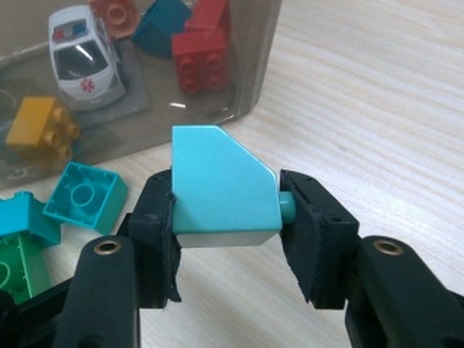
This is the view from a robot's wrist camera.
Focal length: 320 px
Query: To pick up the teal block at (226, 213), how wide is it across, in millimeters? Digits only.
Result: 29
